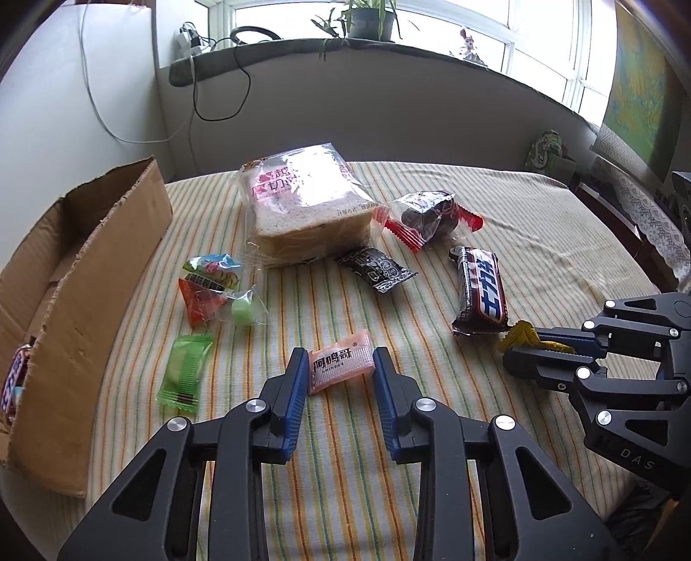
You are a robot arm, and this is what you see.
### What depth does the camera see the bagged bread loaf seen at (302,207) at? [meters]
0.165

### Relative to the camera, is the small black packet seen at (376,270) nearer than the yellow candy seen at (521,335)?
no

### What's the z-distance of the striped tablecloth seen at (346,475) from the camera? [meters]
0.092

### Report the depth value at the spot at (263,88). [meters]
0.478

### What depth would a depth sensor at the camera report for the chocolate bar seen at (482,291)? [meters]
0.141

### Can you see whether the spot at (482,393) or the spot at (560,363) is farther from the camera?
spot at (482,393)

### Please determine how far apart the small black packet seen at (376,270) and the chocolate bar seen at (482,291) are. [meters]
0.066

